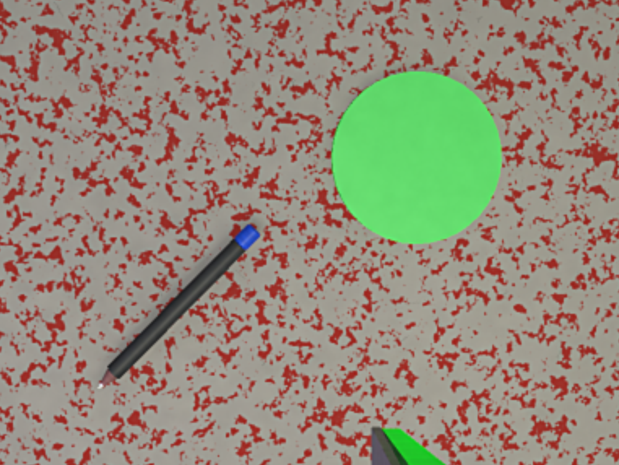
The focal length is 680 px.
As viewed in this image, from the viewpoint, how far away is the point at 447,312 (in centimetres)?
43.6

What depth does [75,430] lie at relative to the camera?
1.339 ft

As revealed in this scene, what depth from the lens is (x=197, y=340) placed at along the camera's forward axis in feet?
1.356

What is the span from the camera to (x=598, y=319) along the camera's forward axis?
0.452m

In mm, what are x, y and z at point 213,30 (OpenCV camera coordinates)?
(-57, -121, 392)

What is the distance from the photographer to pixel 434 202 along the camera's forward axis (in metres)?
0.422

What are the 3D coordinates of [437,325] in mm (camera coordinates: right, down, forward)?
(78, 57, 436)

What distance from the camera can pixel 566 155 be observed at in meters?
0.436

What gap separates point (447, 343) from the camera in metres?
0.439

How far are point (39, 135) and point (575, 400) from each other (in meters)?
0.370

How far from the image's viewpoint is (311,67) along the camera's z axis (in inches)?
15.92
